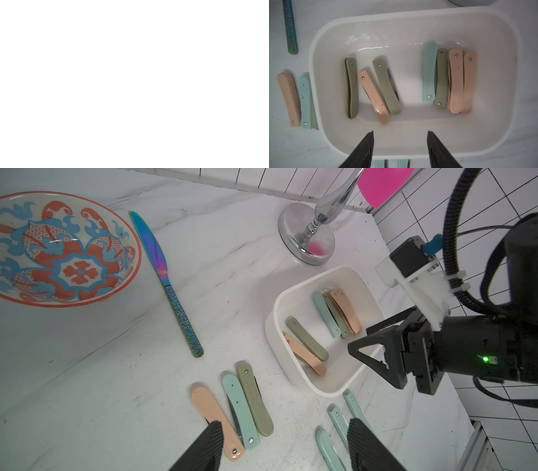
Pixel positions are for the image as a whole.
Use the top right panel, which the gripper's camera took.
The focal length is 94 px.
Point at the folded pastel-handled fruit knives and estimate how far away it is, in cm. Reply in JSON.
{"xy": [373, 95], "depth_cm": 17.0}
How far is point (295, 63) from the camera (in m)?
0.18
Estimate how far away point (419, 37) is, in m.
0.15
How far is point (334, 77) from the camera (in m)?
0.14
